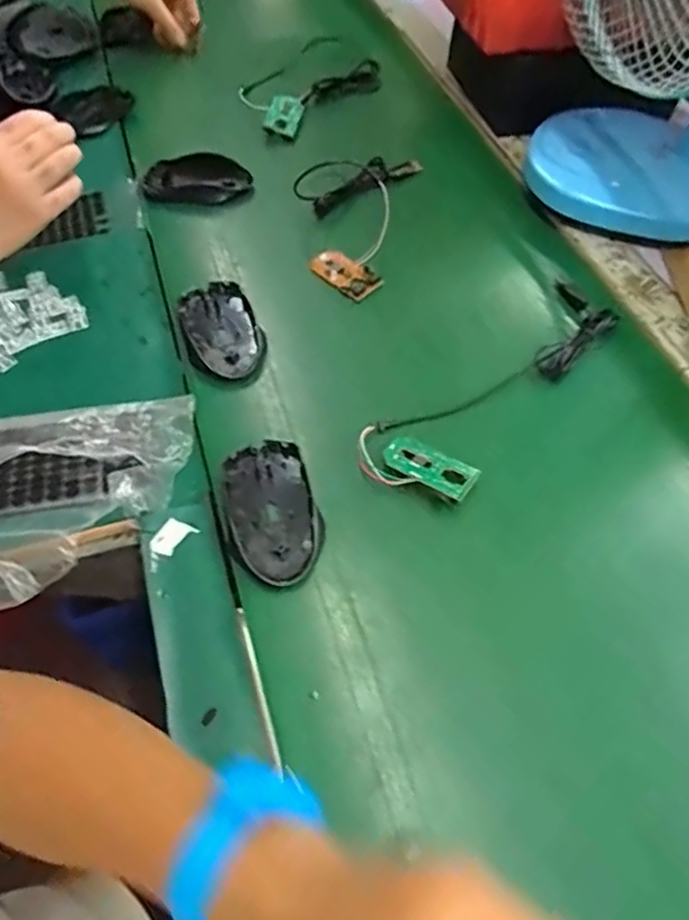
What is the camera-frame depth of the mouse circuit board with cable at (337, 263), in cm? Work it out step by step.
Edge pixels: (357, 162), (357, 302)
True size across the view ≈ 14.3 cm
Apparent size = 302 - 162 = 140 px
Focal length ≈ 640 px
Distance from the camera = focal length * true size / apparent size = 640 * 14.3 / 140 = 65.4 cm
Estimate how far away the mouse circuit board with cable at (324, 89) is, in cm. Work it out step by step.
Edge pixels: (262, 127), (375, 59)
True size across the view ≈ 16.6 cm
Apparent size = sqrt((375 - 262)^2 + (127 - 59)^2) = 132 px
Distance from the camera = focal length * true size / apparent size = 640 * 16.6 / 132 = 80.5 cm
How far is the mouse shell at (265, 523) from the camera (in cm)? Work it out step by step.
Edge pixels: (246, 446), (292, 587)
True size across the view ≈ 10.5 cm
Apparent size = sqrt((292 - 246)^2 + (587 - 446)^2) = 148 px
Distance from the camera = focal length * true size / apparent size = 640 * 10.5 / 148 = 45.4 cm
